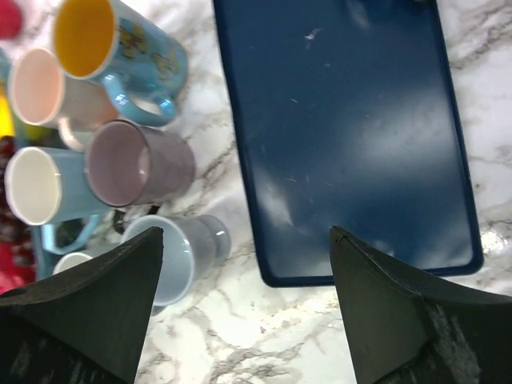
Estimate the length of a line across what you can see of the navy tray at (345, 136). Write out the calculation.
Physical size: about 21.9 cm
Edges: (238, 155), (458, 117)
Size in pixels = sqrt((458 - 238)^2 + (155 - 117)^2) = 223 px
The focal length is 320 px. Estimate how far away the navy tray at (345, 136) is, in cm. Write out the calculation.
Depth = focal length * physical size / size in pixels = 320 * 21.9 / 223 = 31.4 cm
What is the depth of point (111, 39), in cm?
30.4
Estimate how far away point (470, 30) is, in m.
0.279
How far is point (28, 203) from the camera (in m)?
0.345
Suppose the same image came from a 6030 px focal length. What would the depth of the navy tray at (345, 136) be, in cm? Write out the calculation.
Depth = focal length * physical size / size in pixels = 6030 * 21.9 / 223 = 592.2 cm
